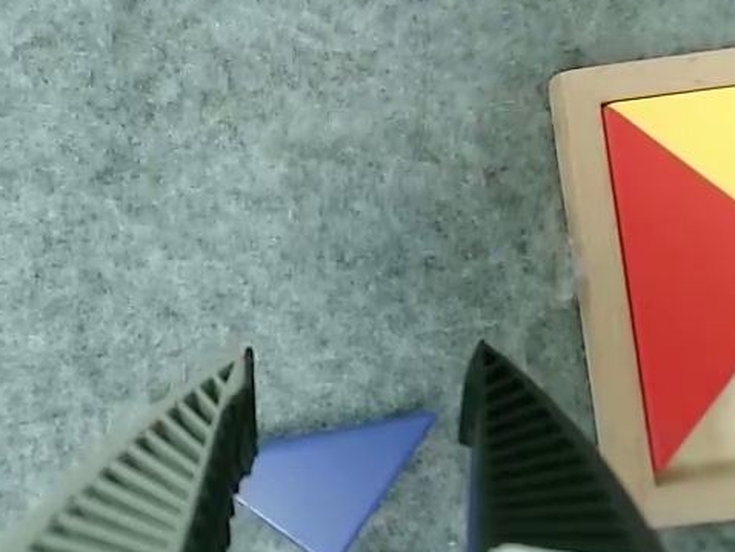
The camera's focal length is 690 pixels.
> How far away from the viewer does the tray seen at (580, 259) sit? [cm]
19.0 centimetres
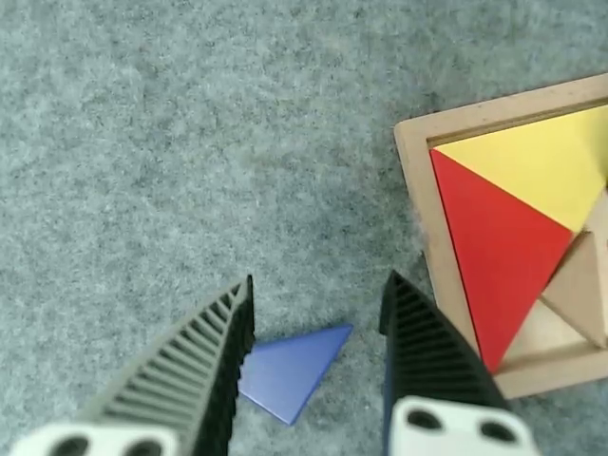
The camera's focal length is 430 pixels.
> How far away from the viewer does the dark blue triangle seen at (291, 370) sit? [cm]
17.9 centimetres
